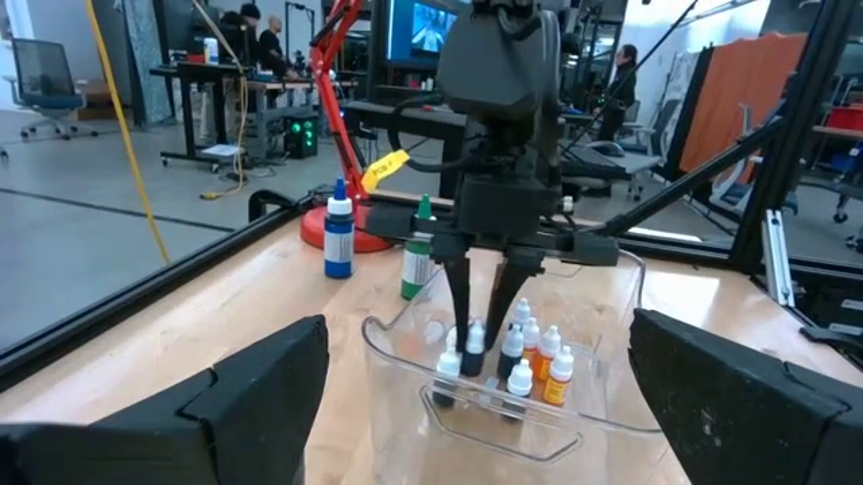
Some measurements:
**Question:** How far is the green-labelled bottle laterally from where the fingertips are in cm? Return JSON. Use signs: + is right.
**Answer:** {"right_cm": -2.9}

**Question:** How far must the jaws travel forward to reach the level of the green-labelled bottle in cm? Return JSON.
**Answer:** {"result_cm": 33.3}

